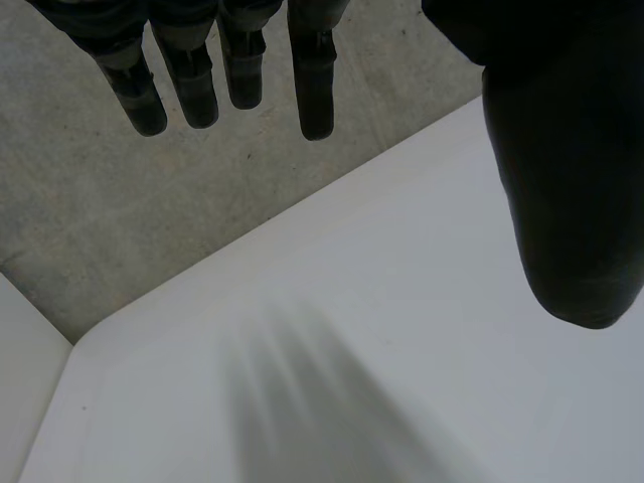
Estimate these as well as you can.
<question>camera to pixel x=370, y=413 distance pls
(in inches) Answer in JSON.</question>
<answer>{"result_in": 9}</answer>
<question>how far past pixel x=179, y=437 is pixel x=17, y=367, depth-wise
(in inches) Answer in JSON.</question>
<answer>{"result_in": 5}</answer>
<question>Straight-line distance, pixel x=60, y=136 to pixel x=370, y=413 (inches)? Answer in JSON.</question>
<answer>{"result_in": 20}</answer>
<question>Pixel x=235, y=333 vs pixel x=60, y=136, which is nearer the lens? Answer in JSON.</question>
<answer>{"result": "pixel x=235, y=333"}</answer>
<question>Between pixel x=435, y=414 and pixel x=343, y=354, which is at greater depth? Answer in JSON.</question>
<answer>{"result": "pixel x=343, y=354"}</answer>
<question>Please determine how far apart pixel x=17, y=367 and pixel x=343, y=354 are. (in inches) Answer in JSON.</question>
<answer>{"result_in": 15}</answer>
<question>how far pixel x=179, y=437 from pixel x=435, y=414
(in inches) Answer in JSON.</question>
<answer>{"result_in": 8}</answer>
